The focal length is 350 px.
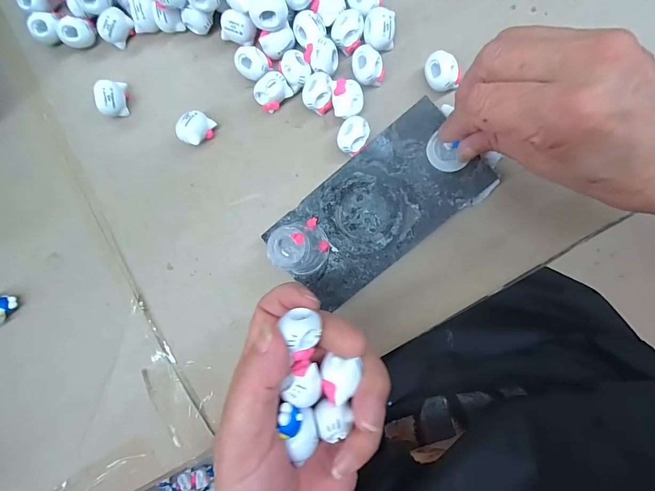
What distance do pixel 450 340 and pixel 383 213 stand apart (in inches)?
4.70

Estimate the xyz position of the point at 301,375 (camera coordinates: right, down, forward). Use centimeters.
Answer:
(-1.2, 6.3, 17.1)

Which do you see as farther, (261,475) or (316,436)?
(316,436)

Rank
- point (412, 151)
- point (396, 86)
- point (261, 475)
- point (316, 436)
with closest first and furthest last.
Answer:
point (261, 475) → point (316, 436) → point (412, 151) → point (396, 86)

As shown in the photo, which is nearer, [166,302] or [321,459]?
[321,459]

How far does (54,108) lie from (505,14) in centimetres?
36.2

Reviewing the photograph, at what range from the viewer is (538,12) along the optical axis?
0.814 ft

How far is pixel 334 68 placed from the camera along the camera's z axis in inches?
10.08

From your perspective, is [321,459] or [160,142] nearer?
[321,459]

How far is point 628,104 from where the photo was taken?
143mm

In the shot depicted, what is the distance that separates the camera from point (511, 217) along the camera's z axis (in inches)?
9.78

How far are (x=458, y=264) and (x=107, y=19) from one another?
1.069 feet

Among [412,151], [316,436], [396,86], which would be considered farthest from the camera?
[396,86]

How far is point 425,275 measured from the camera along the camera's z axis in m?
0.254

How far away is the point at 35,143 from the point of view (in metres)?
0.298

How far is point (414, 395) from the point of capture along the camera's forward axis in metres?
0.271

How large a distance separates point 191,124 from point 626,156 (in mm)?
254

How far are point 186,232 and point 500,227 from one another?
231 mm

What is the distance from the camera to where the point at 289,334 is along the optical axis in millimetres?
162

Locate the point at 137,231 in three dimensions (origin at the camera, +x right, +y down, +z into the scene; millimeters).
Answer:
(-148, -11, 277)

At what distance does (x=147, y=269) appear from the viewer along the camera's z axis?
275 millimetres

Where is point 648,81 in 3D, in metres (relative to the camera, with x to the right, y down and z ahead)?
(0.130, -0.066, 0.144)

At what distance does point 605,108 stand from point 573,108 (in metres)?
0.012
